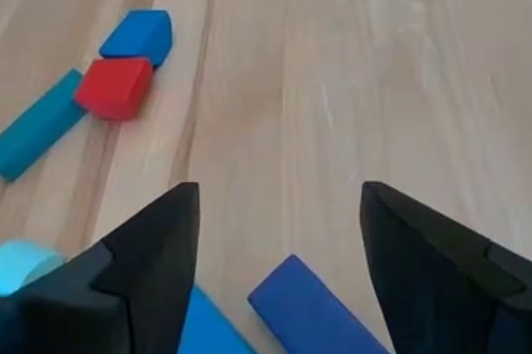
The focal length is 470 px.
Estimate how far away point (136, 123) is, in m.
0.266
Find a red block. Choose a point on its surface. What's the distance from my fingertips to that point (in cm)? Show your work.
Where the fingertips would meet: at (280, 199), depth: about 10.9 cm
Red block: at (111, 92), depth: about 25.6 cm
Ahead = object depth - fingertip depth = 25.6 - 10.9 = 14.7 cm
Right of the fingertips: about -7.8 cm
Down from the fingertips: about -3.3 cm
Distance = sqrt(ahead^2 + right^2 + down^2) = sqrt(14.7^2 + (-7.8)^2 + (-3.3)^2) = 17.0 cm
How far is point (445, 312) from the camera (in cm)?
7.0
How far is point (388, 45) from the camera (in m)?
0.234
